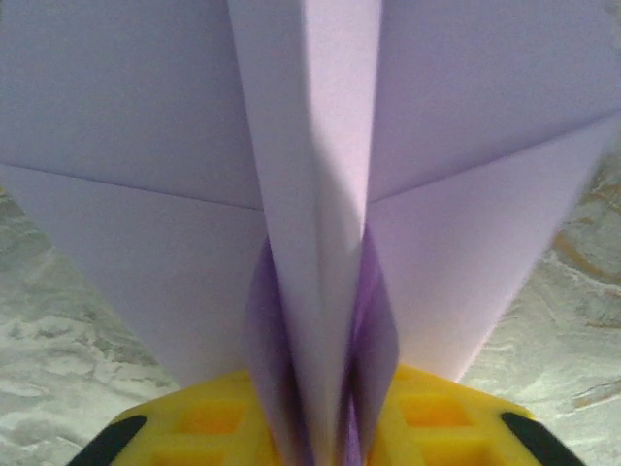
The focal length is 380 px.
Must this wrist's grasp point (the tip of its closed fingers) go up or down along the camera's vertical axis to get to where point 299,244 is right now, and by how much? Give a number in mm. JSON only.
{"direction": "up", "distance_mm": 33}

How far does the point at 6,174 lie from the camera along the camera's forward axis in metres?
0.080

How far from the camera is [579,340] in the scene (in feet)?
0.322

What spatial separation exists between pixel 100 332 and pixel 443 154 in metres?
0.089

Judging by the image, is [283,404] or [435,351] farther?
[435,351]

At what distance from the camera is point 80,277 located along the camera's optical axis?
0.277ft

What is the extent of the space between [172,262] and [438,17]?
79 mm

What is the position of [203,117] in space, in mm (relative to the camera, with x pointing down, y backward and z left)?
(-25, -81, 24)

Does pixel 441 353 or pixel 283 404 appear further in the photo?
pixel 441 353

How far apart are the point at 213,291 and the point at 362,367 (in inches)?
1.45

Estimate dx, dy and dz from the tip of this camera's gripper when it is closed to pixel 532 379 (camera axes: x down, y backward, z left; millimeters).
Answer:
(3, -6, -56)

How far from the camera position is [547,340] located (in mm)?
97

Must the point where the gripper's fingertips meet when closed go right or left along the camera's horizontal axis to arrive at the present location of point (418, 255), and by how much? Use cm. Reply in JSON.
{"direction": "right", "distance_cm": 2.3}

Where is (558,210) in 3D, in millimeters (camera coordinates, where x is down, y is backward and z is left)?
(-6, -92, -59)

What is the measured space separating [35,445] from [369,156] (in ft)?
0.341

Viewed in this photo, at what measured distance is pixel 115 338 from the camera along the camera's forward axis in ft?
0.287

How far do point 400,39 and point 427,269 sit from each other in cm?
5.2

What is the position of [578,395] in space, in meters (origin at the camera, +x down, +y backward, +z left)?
(0.043, -0.101, -0.071)

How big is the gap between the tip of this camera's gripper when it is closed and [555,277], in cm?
6.4

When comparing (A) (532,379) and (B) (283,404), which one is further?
(A) (532,379)

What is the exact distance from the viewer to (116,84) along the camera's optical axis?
7.9 centimetres

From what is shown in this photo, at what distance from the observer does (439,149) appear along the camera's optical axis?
87 mm

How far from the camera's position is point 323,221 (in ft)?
0.239

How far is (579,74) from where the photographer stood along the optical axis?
0.087 m
